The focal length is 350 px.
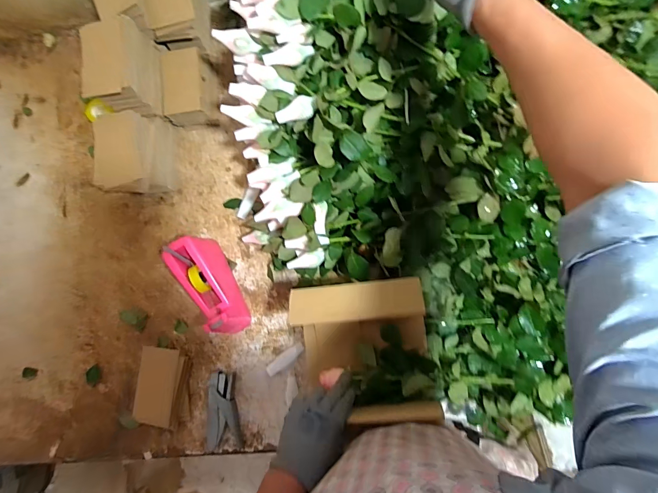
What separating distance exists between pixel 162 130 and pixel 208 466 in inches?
48.30

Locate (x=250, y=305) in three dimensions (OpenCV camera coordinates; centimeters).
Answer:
(-16.4, 12.2, 72.8)

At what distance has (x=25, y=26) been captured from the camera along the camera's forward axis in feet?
2.807

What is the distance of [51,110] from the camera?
0.828 m

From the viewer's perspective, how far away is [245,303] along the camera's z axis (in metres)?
0.723

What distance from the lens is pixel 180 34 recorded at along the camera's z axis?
2.347 ft

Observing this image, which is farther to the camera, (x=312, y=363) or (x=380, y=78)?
(x=312, y=363)

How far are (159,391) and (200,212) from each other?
14.62 inches

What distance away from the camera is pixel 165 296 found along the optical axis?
0.767 metres

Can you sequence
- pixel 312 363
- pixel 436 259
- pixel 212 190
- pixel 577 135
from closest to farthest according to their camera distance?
pixel 577 135, pixel 312 363, pixel 436 259, pixel 212 190

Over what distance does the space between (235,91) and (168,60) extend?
0.793 ft

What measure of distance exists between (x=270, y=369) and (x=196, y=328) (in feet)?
0.606

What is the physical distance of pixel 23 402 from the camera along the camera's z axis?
72.9 cm

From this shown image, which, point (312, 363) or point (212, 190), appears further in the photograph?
point (212, 190)

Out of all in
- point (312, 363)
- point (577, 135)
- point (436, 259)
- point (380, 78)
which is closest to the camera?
point (577, 135)

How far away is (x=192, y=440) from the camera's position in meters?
0.701

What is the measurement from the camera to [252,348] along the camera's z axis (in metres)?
0.716

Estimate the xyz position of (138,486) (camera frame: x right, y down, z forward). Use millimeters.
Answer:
(-621, 781, 1137)

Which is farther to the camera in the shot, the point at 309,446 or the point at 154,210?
the point at 154,210

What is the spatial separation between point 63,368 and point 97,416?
4.91 inches

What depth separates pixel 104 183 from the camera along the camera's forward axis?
2.111 feet

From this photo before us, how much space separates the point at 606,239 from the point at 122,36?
2.651ft

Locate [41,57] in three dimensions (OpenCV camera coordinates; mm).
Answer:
(-691, -456, 840)
